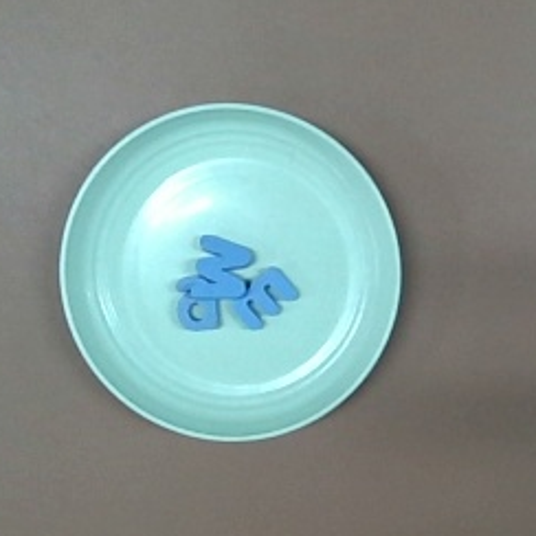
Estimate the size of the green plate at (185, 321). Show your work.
Real size ≈ 19.9 cm
Edges: (60, 272), (398, 272)
Apparent size = 398 - 60 = 338 px
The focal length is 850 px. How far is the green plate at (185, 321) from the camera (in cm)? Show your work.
Distance from the camera = focal length · real size / apparent size = 850 · 19.9 / 338 = 50.0 cm
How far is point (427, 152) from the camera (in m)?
0.525
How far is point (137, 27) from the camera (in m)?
0.503
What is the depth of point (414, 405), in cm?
54.8
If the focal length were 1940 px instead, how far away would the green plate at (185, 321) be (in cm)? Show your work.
Distance from the camera = focal length · real size / apparent size = 1940 · 19.9 / 338 = 114.2 cm
